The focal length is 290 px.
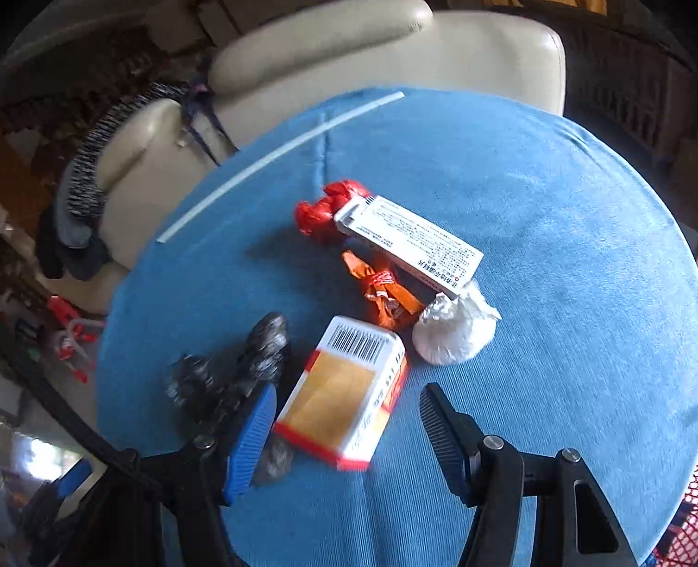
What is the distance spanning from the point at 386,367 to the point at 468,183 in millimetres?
234

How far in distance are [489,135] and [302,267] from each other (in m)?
0.321

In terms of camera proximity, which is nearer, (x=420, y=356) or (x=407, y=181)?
(x=420, y=356)

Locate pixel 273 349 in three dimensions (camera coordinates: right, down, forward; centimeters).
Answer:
(-5.1, 4.4, 18.2)

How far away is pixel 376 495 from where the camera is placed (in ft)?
0.474

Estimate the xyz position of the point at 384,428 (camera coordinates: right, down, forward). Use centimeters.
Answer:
(2.4, 9.6, 17.1)

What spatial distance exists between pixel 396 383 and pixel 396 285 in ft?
0.248

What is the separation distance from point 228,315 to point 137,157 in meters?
0.704

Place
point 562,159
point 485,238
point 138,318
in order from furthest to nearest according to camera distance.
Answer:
point 138,318
point 562,159
point 485,238

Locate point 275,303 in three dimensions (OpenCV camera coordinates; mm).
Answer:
(-70, 18, 264)

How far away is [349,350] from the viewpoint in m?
0.161

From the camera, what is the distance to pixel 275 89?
531mm

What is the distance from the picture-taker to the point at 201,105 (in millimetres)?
534

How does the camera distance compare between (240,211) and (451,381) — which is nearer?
(451,381)

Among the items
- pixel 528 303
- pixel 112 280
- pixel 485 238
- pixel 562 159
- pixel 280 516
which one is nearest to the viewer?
pixel 280 516

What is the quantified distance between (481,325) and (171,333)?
0.329 meters

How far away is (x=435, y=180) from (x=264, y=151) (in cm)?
36.9

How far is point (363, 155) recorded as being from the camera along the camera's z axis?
0.375 metres

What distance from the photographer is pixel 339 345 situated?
0.165 m

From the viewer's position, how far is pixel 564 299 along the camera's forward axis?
0.582 feet

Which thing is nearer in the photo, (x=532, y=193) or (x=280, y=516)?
(x=280, y=516)

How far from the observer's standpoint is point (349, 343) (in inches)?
6.45

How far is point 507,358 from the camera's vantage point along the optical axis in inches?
6.71
